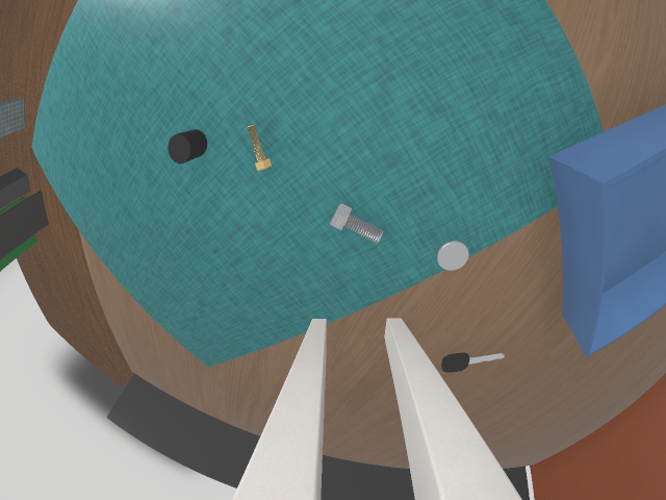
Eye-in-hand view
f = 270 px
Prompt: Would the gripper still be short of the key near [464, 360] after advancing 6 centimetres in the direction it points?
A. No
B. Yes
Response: A.

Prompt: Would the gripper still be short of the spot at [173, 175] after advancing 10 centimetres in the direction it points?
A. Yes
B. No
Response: B.

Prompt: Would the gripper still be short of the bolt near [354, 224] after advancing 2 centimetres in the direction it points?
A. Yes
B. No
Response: A.

